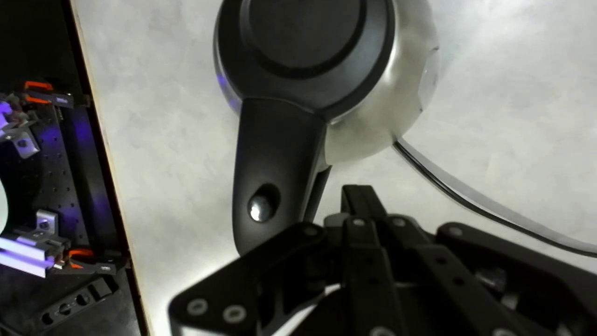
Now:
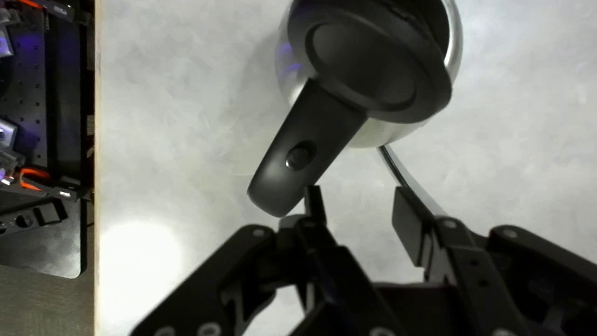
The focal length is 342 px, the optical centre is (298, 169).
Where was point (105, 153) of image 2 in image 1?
[131, 221]
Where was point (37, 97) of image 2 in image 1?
[66, 182]
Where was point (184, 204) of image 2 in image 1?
[213, 255]
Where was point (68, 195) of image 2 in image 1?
[108, 268]
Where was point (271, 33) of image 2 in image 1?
hidden
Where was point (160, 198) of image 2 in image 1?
[189, 253]
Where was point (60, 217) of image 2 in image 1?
[112, 289]
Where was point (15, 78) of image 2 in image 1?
[46, 170]
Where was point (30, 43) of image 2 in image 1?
[50, 136]
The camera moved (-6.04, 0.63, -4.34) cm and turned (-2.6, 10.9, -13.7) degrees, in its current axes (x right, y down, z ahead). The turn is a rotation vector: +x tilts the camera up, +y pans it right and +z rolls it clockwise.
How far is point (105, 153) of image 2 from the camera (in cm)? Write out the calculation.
In image 1: (131, 221)
Lens distortion: small
With the camera's turn undone = (131, 221) rotated by (2.6, -10.9, 13.7) degrees = (35, 157)
Shift in x = 35 - 105 = -70 px
Pixels from centre = 35 - 298 = -263 px
Depth = (focal length × move right - pixels from centre × move ahead) / shift = (342 × (-6.04) - (-263) × (-4.34)) / (-70) = (-2065.68 - 1141.42) / (-70) = -3207.1 / (-70) = 45.8 cm
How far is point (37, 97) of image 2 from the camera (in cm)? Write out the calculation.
In image 1: (66, 182)
Lens distortion: small
With the camera's turn undone = (66, 182) rotated by (2.6, -10.9, 13.7) degrees = (-39, 94)
Shift in x = -39 - 37 = -76 px
Pixels from centre = -39 - 298 = -337 px
Depth = (focal length × move right - pixels from centre × move ahead) / shift = (342 × (-6.04) - (-337) × (-4.34)) / (-76) = (-2065.68 - 1462.58) / (-76) = -3528.26 / (-76) = 46.4 cm
